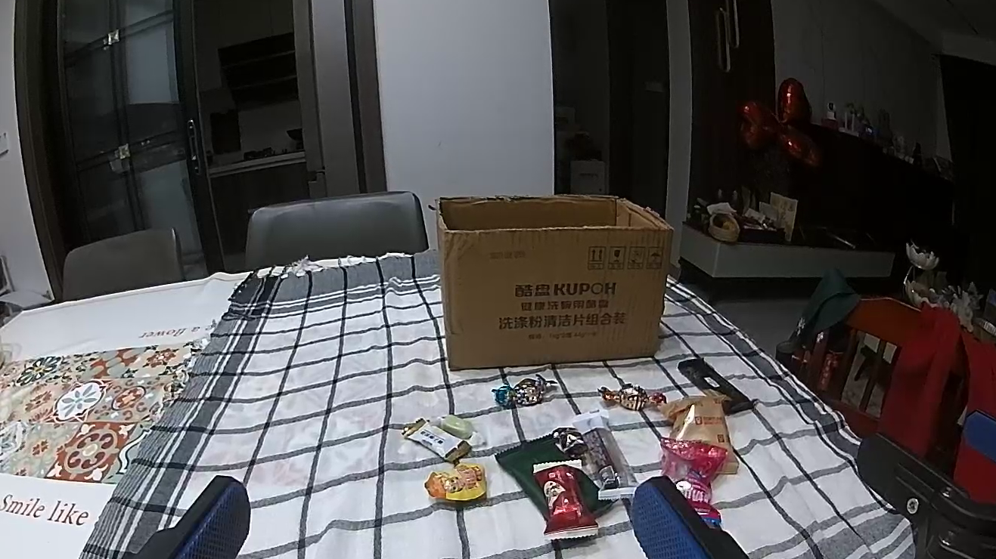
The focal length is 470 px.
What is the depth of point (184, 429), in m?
0.414
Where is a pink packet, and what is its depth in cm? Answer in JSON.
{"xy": [696, 477], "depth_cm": 29.7}
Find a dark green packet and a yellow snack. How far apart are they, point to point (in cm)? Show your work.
Dark green packet: pixel (523, 463), depth ≈ 34.8 cm
Yellow snack: pixel (458, 485), depth ≈ 32.2 cm
Offset in the image plane ≈ 5.2 cm
Depth offset = 34.8 - 32.2 = 2.6 cm
Total distance = √(offset in the image plane² + depth offset²) = √(5.2² + 2.6²) = 5.8 cm
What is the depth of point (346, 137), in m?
1.532
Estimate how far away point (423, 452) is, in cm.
37.8
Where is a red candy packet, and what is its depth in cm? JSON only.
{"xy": [566, 500], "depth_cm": 28.4}
